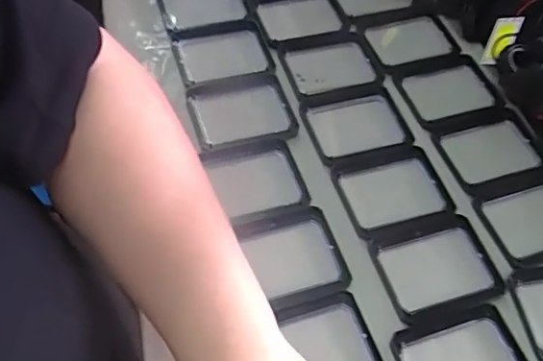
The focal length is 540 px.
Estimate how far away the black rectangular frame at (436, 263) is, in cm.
37.6
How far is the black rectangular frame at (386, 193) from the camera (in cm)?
40.8
